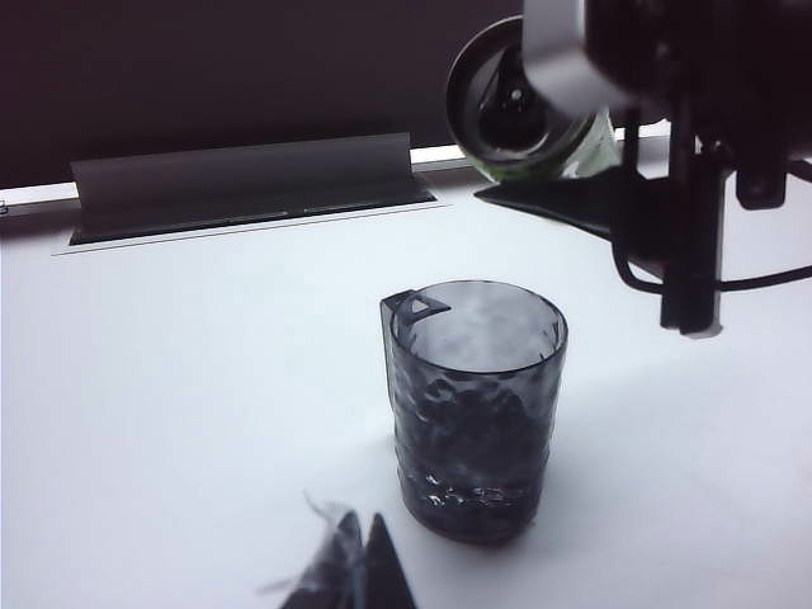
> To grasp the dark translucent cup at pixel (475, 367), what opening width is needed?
2.7 in
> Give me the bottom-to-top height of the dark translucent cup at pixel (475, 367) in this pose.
3.8 in
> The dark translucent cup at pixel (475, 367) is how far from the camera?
11.9 in
